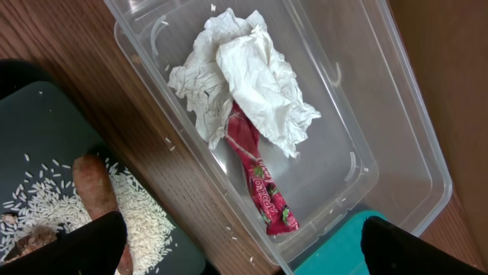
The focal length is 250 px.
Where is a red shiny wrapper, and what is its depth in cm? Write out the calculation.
Pixel: (242, 133)
Edges: (232, 112), (284, 232)
Span in the image = sqrt((284 - 232)**2 + (232 - 112)**2) = 131 px
Physical span ~ 12.3 cm
Depth = focal length * physical span / span in the image = 250 * 12.3 / 131 = 23.5 cm
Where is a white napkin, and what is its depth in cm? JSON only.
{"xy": [234, 69], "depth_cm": 22.0}
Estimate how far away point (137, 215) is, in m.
0.241
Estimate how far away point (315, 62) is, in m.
0.298
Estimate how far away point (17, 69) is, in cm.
20.1
